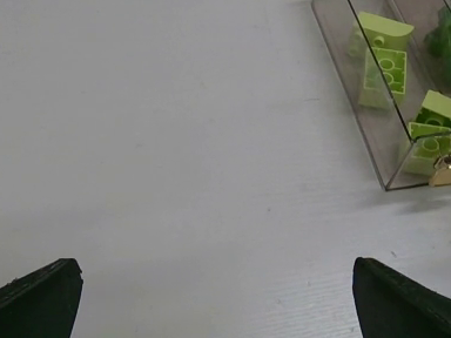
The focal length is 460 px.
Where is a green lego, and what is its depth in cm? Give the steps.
Pixel: (441, 110)
Edges: (437, 124), (448, 97)
Apparent size = sqrt((448 - 437)^2 + (124 - 97)^2) = 29 px
True size: about 2.2 cm
Distance = focal length * true size / apparent size = 460 * 2.2 / 29 = 34.9 cm
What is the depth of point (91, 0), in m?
0.442
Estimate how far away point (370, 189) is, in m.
0.347
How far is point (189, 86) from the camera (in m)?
0.392
